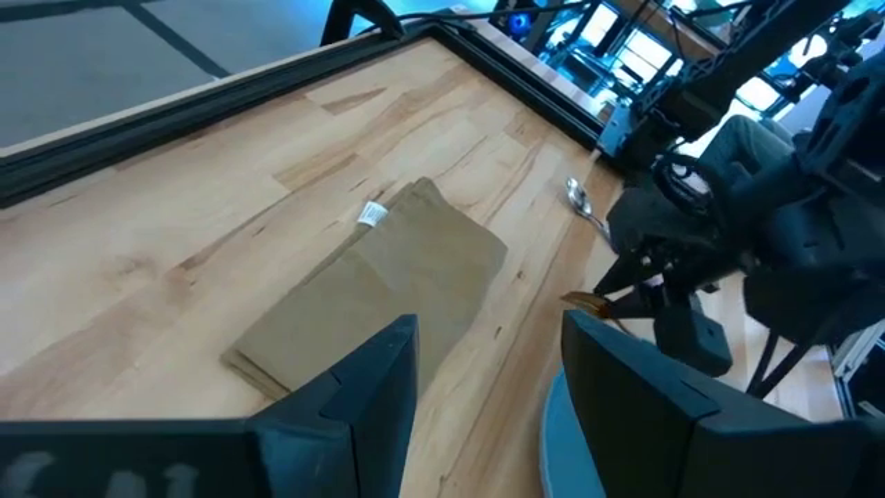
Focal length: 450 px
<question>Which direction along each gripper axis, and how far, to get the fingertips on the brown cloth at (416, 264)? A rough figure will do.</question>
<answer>4 cm to the left, then 8 cm down, then 25 cm forward</answer>
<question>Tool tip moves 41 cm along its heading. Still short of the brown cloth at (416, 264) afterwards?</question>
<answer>No</answer>
